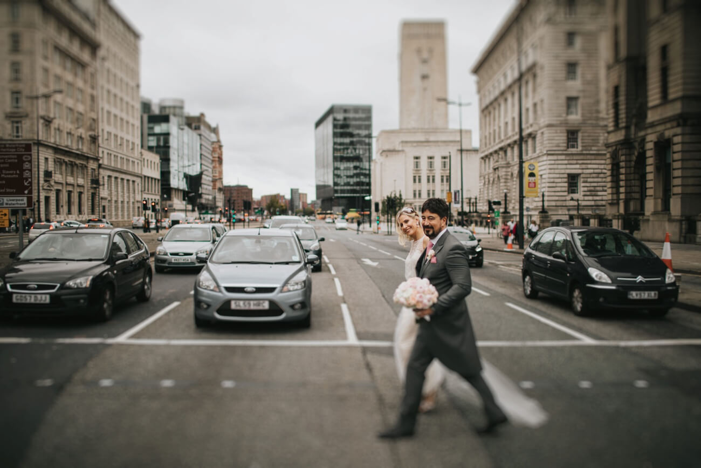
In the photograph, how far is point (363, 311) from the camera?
9.45 meters

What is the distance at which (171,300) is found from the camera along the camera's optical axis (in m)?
10.5

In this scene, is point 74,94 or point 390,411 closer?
point 390,411

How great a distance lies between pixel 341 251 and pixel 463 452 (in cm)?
2425

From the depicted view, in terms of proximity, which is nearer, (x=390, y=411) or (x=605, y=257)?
(x=390, y=411)

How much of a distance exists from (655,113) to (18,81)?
352 inches

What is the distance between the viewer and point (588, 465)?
321 cm

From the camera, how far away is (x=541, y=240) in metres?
11.0

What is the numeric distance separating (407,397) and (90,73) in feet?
26.9

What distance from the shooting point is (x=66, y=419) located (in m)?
3.90

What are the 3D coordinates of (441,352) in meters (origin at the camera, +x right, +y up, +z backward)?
(0.68, -0.88, -3.82)

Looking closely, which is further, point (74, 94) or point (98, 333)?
point (74, 94)

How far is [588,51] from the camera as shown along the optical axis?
6.15 meters

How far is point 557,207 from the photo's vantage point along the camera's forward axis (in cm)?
1900

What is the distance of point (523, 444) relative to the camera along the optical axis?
354cm

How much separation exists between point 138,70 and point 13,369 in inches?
230

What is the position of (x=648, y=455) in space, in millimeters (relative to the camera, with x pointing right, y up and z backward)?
(1922, -1430, -3324)

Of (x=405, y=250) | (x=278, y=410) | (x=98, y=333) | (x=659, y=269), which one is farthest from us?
(x=405, y=250)

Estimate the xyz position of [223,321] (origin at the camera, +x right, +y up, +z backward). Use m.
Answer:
(-1.87, -1.29, -7.59)

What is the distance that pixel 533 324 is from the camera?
817cm

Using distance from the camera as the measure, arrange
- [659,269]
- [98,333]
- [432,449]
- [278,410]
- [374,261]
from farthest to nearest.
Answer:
[374,261] → [659,269] → [98,333] → [278,410] → [432,449]

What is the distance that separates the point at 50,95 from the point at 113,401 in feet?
19.8

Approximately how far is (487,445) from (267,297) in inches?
173
